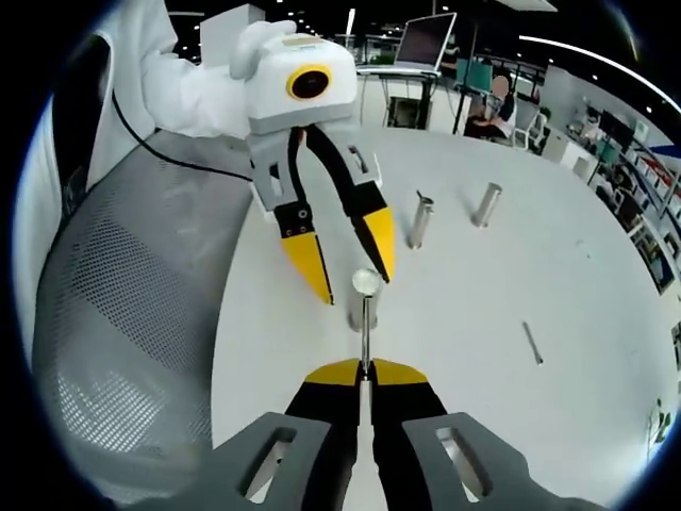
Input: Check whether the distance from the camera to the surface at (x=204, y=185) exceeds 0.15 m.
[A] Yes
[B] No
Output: A
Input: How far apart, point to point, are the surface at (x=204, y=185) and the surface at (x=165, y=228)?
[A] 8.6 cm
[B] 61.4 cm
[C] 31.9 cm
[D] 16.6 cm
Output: A
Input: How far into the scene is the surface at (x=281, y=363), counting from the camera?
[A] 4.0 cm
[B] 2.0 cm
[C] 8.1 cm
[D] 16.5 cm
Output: D
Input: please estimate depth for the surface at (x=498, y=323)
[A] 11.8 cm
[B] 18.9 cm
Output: B
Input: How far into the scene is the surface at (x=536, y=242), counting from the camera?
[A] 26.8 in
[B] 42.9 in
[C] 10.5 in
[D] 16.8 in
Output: C
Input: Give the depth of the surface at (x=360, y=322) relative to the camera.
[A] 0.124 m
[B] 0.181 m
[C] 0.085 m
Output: B
